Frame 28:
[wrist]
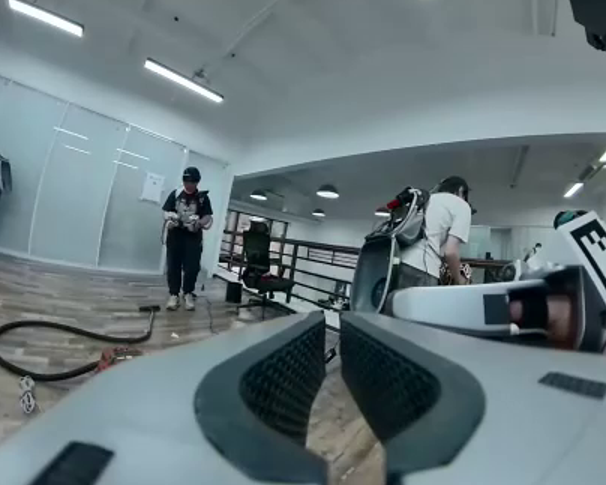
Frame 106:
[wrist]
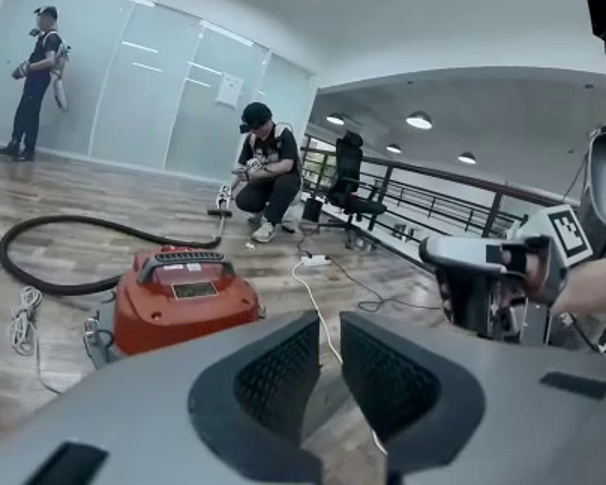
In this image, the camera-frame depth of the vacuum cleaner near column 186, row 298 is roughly 0.30 metres.
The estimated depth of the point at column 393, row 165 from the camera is 2.50 metres.
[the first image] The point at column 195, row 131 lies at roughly 3.98 metres from the camera.
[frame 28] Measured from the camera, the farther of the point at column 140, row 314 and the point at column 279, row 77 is the point at column 279, row 77.
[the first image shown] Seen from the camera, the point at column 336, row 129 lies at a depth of 2.89 metres.
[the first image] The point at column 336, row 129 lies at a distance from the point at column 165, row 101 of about 3.30 metres.
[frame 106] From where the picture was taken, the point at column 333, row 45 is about 3.33 metres away.
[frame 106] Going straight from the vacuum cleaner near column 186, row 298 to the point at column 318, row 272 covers 1.29 metres.
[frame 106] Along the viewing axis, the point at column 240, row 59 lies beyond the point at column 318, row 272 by 1.32 metres.
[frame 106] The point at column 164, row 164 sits 3.13 metres from the camera.
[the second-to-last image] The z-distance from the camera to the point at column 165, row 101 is 3.45 metres.
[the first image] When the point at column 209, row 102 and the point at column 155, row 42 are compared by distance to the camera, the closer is the point at column 155, row 42.
